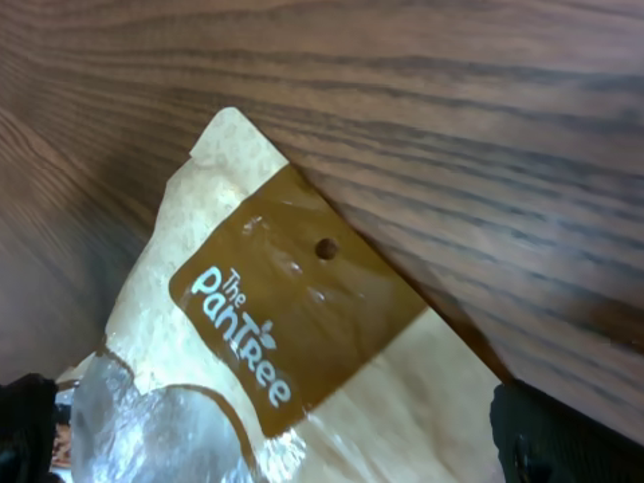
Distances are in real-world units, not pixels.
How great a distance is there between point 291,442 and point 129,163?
0.155 m

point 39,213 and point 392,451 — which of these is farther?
point 39,213

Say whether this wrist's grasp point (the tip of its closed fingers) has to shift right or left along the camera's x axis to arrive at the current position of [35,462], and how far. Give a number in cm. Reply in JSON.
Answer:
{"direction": "left", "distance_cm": 4.9}

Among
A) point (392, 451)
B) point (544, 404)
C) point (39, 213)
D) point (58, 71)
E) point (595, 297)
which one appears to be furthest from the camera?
point (39, 213)

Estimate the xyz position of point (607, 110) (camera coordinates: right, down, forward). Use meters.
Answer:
(0.069, -0.032, 0.112)

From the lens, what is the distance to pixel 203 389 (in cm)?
15.9

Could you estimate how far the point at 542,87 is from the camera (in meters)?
0.119

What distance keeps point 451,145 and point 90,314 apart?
21.8cm

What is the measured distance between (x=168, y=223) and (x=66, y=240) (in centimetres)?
12.5

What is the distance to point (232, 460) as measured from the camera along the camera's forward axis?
0.152m

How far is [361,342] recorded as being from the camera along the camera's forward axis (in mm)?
142

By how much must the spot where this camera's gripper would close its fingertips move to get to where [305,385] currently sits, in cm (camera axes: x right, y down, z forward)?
(0.3, 1.3, 5.0)

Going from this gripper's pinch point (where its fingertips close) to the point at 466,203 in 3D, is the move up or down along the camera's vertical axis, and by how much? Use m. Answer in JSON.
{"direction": "up", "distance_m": 0.046}

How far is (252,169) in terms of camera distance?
16.5cm

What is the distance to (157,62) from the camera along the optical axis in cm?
19.8

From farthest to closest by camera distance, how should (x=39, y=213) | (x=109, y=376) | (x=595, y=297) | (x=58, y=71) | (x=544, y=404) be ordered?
(x=39, y=213) > (x=58, y=71) > (x=109, y=376) > (x=595, y=297) > (x=544, y=404)

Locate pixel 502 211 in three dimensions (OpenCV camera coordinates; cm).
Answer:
(5.0, -0.8, 12.6)

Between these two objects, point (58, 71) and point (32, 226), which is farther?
point (32, 226)

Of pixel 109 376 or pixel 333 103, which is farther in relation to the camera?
pixel 109 376

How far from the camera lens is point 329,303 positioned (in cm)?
14.5

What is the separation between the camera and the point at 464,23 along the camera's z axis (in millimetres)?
127

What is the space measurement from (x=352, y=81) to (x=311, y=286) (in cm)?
7.0

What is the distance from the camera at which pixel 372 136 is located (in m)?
0.144

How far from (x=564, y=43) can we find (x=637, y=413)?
9.4 cm

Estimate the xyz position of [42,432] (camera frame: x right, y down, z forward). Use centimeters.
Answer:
(-5.8, 4.0, 8.5)

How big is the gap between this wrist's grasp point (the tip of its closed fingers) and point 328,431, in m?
0.055
